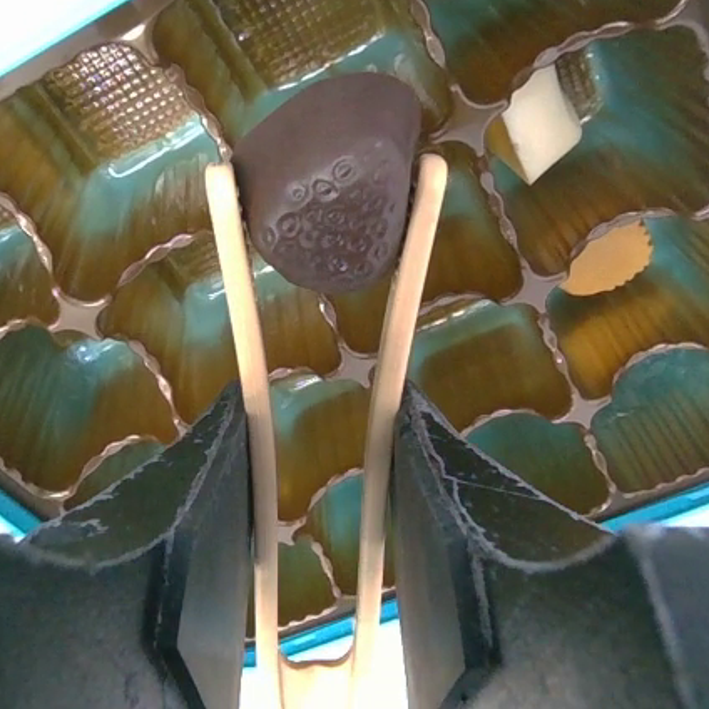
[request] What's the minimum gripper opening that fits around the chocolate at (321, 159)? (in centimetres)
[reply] 2.8
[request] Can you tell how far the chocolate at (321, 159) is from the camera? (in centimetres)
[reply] 10.3
